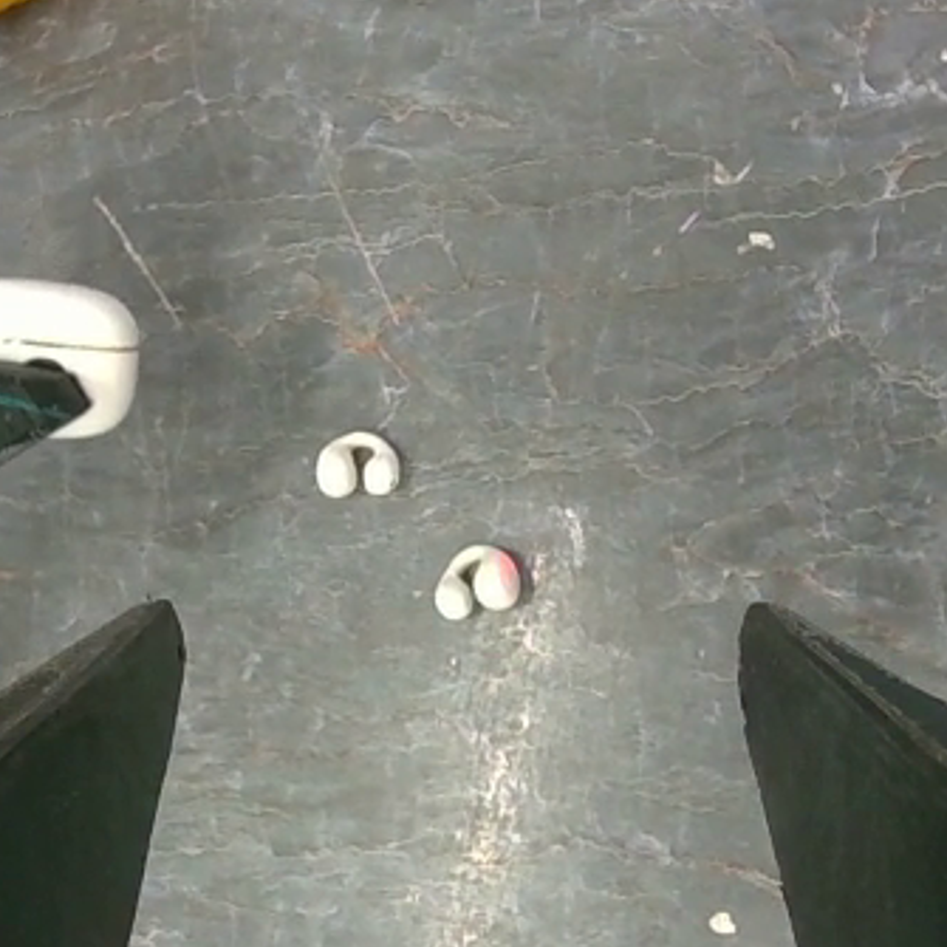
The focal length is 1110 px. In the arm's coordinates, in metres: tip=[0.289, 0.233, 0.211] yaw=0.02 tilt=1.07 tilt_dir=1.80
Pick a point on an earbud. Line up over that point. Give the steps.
Earbud: at (360, 459)
Spot straight below the gripper: (704, 640)
Gap right in the image ≈ -0.112 m
Gap up in the image ≈ 0.061 m
Image right, in the arm's axes = (cos(yaw), sin(yaw)) = (cos(0.02), sin(0.02)) = (1.000, 0.020)
Image up, in the arm's axes = (-sin(yaw), cos(yaw)) = (-0.020, 1.000)
Move = gap right × image right + gap up × image up = -0.112 × (1.000, 0.020) + 0.061 × (-0.020, 1.000) = (-0.113, 0.059) m
Goal = tip + move = (0.289, 0.233) + (-0.113, 0.059) = (0.176, 0.292) m
Length of the move = √((-0.113)² + 0.059²) = 0.127 m
Lined up before the move (within 0.02 m)? 0.127 ≥ 0.02, so no
